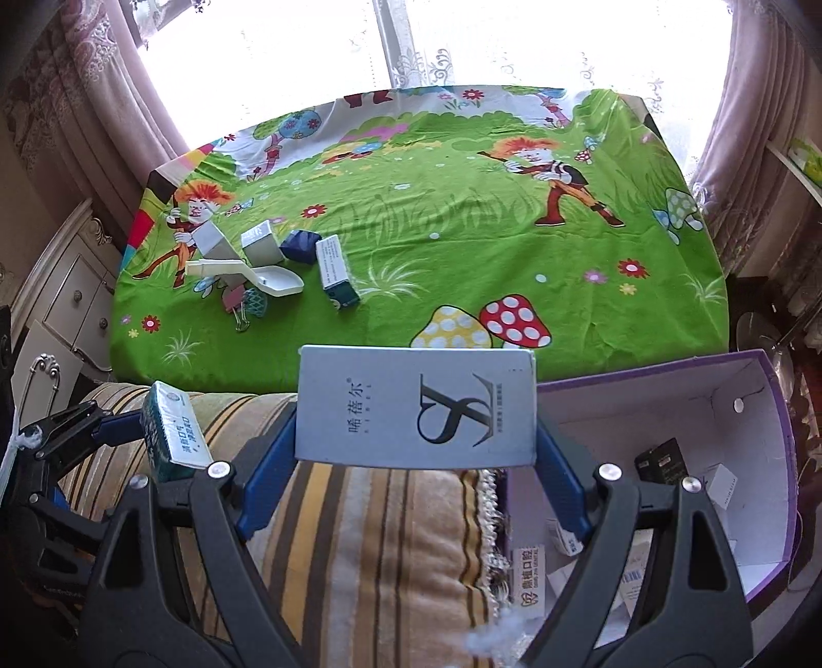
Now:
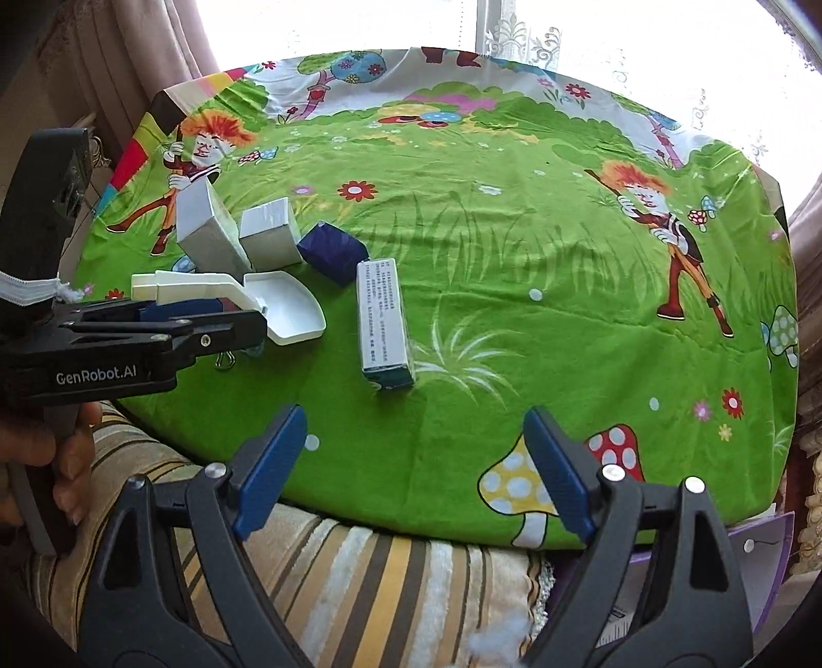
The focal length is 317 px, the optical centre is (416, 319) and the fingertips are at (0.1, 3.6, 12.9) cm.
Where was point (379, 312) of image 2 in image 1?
[330, 260]
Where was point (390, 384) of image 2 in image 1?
[344, 300]
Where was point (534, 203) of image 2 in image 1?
[434, 185]
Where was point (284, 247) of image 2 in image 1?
[271, 251]
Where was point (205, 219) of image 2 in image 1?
[218, 239]
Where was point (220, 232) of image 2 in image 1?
[229, 247]
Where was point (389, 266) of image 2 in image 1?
[333, 238]
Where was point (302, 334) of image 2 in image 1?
[289, 289]
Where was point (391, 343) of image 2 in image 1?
[338, 272]
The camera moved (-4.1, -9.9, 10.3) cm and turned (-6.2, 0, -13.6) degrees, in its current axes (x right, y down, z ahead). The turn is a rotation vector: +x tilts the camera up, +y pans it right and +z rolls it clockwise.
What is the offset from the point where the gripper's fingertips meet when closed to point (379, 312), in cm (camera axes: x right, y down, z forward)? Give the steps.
Same point in image 1: (330, 260)
Lens distortion: small
With the camera's turn undone = (330, 260) rotated by (6.2, 0, 13.6) degrees = (348, 205)
Disparity in y = 205 - 312 = -107 px
Pixels from centre = 205 - 319 = -114 px
Depth = (focal length * move down - pixels from centre * move ahead) / disparity = (317 * (-9.9) - (-114) * 10.3) / (-107) = (-3138.3 - (-1174.2)) / (-107) = -1964.1 / (-107) = 18.4 cm
Right of the camera = (x - centre x) * depth / focal length = (379 - 416) * 18.4 / 317 = -2.1 cm
Down from the camera = (y - centre y) * depth / focal length = (312 - 319) * 18.4 / 317 = -0.4 cm
From the fingertips = (right, down, depth) - fingertips = (-2.1, -0.4, 18.4) - (0.1, 3.6, 12.9) = (-2.2, -4.0, 5.5) cm
Between the fingers? no
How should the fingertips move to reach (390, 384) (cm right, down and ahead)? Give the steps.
Same point in image 1: (344, 300)
Lens distortion: small
With the camera's turn undone = (344, 300) rotated by (6.2, 0, 13.6) degrees = (354, 249)
Disparity in y = 249 - 384 = -135 px
Pixels from centre = 249 - 319 = -70 px
Depth = (focal length * move down - pixels from centre * move ahead) / disparity = (317 * (-9.9) - (-70) * 10.3) / (-135) = (-3138.3 - (-721)) / (-135) = -2417.3 / (-135) = 17.9 cm
Right of the camera = (x - centre x) * depth / focal length = (390 - 416) * 17.9 / 317 = -1.5 cm
Down from the camera = (y - centre y) * depth / focal length = (384 - 319) * 17.9 / 317 = 3.7 cm
From the fingertips = (right, down, depth) - fingertips = (-1.5, 3.7, 17.9) - (0.1, 3.6, 12.9) = (-1.6, 0.1, 5.0) cm
Between the fingers? no
